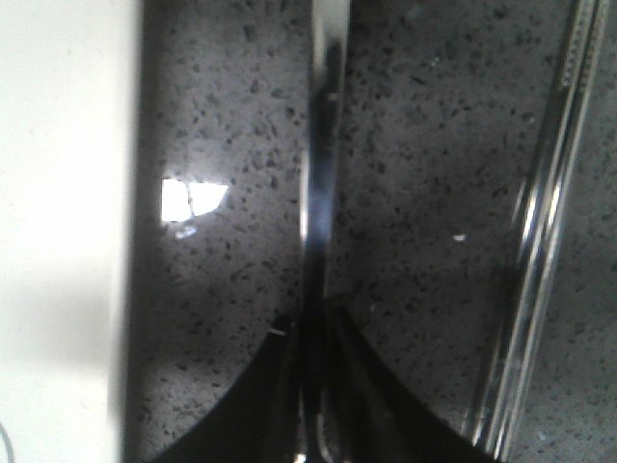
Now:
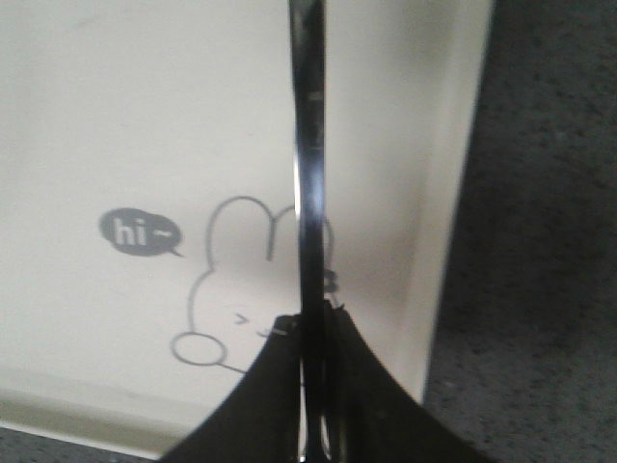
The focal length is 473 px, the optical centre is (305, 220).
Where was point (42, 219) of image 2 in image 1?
out of view
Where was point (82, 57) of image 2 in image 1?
out of view
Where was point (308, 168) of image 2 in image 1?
moved
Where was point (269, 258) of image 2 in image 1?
out of view
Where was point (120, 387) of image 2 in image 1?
out of view
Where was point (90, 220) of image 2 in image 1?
out of view
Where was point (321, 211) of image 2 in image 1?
moved
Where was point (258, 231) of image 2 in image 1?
out of view
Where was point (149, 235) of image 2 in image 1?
out of view
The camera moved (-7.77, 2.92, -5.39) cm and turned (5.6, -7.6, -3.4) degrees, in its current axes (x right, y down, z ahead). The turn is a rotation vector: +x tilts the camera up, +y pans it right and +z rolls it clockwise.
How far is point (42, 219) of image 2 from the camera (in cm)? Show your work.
Match in image 1: out of view, so can't triangulate
Estimated depth ≈ 18.6 cm
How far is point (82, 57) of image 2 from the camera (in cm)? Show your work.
Match in image 1: out of view, so can't triangulate
Estimated depth ≈ 17.6 cm
